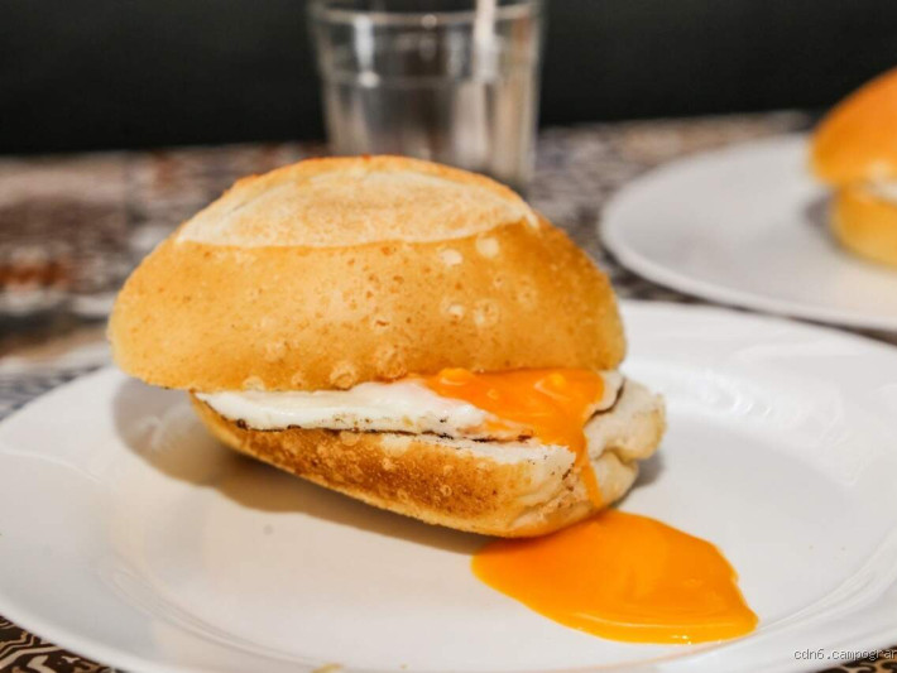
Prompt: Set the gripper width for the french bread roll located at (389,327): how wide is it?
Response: About 7.9 centimeters

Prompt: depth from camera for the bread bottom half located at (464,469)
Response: About 40.9 centimeters

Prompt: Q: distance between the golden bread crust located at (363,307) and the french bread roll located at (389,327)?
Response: About 0.8 centimeters

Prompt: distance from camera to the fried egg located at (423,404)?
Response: About 41.6 centimeters

